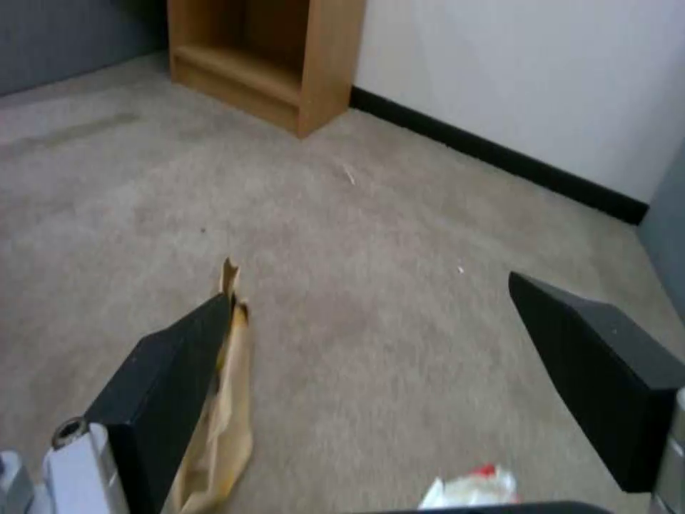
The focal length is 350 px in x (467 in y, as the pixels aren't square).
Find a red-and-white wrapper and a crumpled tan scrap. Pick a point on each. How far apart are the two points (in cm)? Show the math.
Red-and-white wrapper: pixel (470, 489), depth ≈ 30.6 cm
Crumpled tan scrap: pixel (228, 422), depth ≈ 29.1 cm
Difference across the image ≈ 21.2 cm
Depth difference = 30.6 − 29.1 = 1.5 cm
Straight-line distance = √(difference across the image² + depth difference²) = √(21.2² + 1.5²) = 21.3 cm
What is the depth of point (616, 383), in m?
0.080
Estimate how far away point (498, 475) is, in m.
0.335
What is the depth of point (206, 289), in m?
0.440
